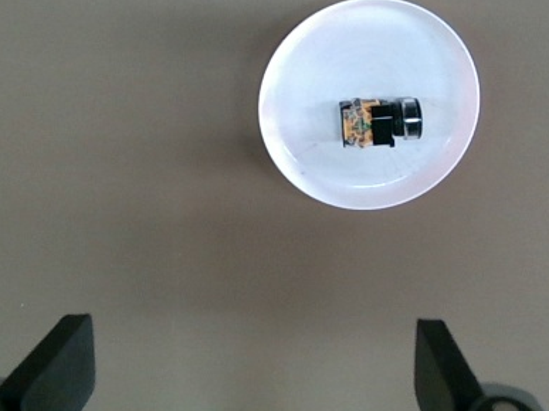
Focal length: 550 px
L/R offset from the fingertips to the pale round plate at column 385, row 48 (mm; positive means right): 89
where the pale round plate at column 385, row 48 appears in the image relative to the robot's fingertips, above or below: above
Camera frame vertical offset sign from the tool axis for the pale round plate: up
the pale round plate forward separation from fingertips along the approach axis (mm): 309
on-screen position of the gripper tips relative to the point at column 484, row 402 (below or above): above
